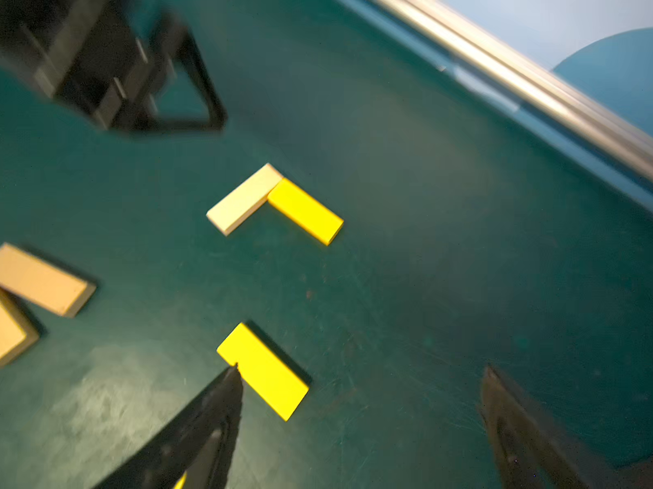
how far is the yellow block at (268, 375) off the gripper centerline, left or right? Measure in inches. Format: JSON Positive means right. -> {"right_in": -3.4}
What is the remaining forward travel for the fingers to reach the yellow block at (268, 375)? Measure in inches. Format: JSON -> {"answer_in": 4.8}
